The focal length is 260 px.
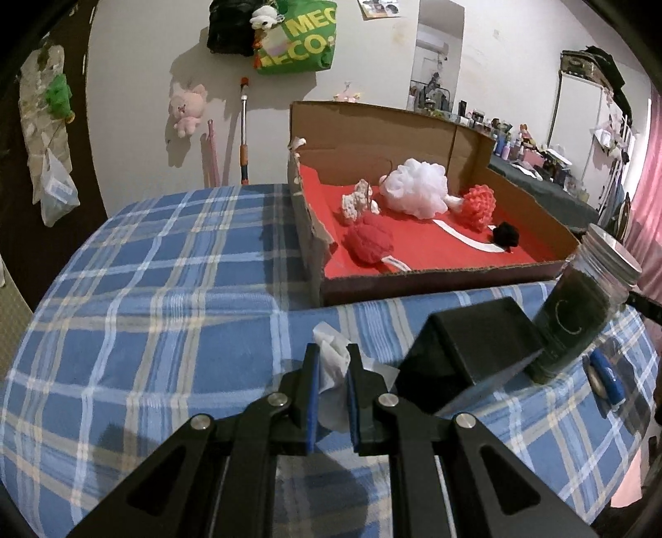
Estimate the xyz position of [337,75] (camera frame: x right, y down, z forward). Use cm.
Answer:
(2.8, -100.5, 89.1)

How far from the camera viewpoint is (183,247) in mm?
241

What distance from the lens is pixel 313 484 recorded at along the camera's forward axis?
102 millimetres

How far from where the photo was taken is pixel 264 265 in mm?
227

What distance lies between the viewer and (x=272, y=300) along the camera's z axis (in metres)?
0.194

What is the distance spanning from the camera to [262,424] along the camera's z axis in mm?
63

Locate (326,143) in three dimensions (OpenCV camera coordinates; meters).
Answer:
(-0.008, -0.214, 0.336)

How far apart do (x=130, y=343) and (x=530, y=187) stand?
1165 mm

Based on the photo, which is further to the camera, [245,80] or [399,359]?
[245,80]

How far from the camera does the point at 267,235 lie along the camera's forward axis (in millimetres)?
265

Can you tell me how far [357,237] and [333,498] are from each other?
0.202 metres

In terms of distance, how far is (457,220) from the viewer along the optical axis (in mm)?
342

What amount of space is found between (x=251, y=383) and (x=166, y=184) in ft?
4.570

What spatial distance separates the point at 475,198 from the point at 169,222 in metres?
0.430

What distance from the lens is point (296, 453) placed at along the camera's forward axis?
62 millimetres

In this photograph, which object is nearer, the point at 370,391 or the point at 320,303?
the point at 370,391

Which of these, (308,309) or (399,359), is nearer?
(399,359)

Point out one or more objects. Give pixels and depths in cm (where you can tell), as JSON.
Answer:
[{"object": "blue plaid tablecloth", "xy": [165, 311], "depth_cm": 17.2}, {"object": "red floor", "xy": [441, 250], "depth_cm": 27.0}, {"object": "red knitted ball", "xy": [370, 239], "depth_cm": 22.4}, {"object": "crumpled white tissue", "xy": [331, 358], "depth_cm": 11.9}, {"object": "white mesh bath puff", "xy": [416, 192]}, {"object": "small black pompom", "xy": [505, 234], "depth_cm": 28.8}]
